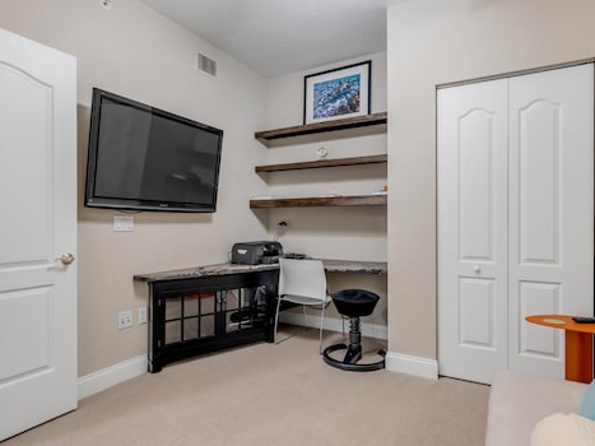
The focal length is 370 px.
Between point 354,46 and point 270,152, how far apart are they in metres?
1.43

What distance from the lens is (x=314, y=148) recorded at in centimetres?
403

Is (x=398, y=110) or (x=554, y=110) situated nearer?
(x=554, y=110)

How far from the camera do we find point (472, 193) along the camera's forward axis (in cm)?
263

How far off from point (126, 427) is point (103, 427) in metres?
0.13

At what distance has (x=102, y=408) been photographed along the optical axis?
2183 millimetres

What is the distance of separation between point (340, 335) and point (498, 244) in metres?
1.81

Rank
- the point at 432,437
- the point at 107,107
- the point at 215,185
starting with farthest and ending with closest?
the point at 215,185, the point at 107,107, the point at 432,437

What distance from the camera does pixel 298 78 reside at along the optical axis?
13.5 feet

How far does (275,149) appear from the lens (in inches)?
168

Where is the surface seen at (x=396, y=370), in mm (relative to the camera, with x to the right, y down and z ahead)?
(753, 1122, 2796)

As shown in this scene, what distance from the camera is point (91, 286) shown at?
2432 millimetres

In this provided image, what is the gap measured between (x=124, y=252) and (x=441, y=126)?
8.19 feet

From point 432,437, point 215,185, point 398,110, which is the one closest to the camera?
point 432,437

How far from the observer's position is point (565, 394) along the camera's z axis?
4.79 feet

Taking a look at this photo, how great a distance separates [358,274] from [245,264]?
1.14 metres

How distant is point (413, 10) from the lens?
110 inches

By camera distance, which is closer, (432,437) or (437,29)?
(432,437)

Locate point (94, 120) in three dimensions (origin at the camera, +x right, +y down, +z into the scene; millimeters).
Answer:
(-1286, -648, 2307)

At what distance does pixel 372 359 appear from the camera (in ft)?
9.91

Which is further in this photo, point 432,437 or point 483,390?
point 483,390

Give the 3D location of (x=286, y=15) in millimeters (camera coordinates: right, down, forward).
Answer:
(-96, -1664, 2981)

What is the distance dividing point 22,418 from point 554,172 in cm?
343
